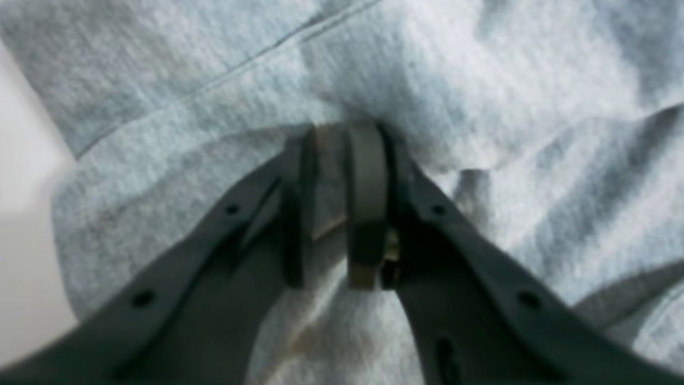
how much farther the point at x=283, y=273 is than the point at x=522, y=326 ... 3.9cm
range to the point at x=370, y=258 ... 9.3cm
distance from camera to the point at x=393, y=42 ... 10.0cm
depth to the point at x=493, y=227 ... 12.0cm
